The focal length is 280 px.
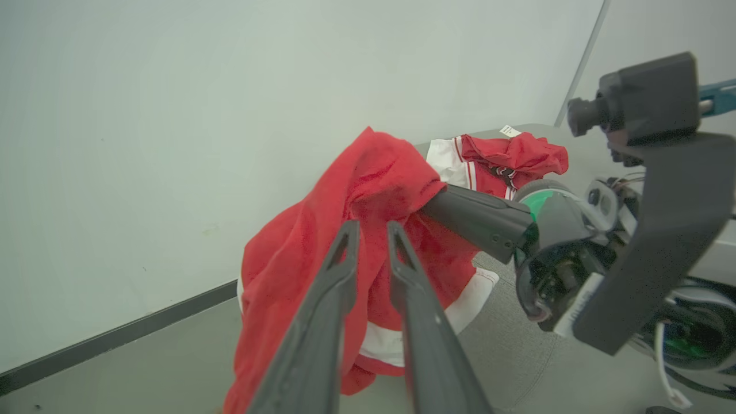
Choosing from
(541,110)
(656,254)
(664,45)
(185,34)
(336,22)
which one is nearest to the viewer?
(656,254)

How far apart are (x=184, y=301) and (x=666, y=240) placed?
2.560 ft

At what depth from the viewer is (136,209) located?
0.48 metres

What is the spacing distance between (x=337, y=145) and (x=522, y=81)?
0.87 m

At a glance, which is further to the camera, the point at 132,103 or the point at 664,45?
the point at 664,45

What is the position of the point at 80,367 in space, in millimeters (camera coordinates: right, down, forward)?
(-570, 291, 518)

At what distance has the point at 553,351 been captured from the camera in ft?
1.24

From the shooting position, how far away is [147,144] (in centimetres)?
44.4

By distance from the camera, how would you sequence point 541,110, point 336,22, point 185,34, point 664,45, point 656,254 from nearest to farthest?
point 656,254 < point 185,34 < point 336,22 < point 664,45 < point 541,110

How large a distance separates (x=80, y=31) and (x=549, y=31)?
4.376ft

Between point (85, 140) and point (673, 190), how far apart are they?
24.32 inches

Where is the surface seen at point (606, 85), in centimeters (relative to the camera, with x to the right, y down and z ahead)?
(11.4, -6.5, 12.9)

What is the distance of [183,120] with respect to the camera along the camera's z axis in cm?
46.1

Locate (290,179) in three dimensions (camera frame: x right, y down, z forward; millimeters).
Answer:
(-182, -96, 657)

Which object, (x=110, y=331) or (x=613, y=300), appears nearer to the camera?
(x=613, y=300)

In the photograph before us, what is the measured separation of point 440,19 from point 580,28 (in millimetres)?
855

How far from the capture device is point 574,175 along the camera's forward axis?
64.7 cm

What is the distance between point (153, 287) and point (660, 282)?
29.32 inches

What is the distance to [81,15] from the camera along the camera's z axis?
0.32 meters

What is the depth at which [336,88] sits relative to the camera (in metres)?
0.61

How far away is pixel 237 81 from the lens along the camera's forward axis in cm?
48.3

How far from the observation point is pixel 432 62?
744mm

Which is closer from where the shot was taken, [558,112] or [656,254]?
[656,254]
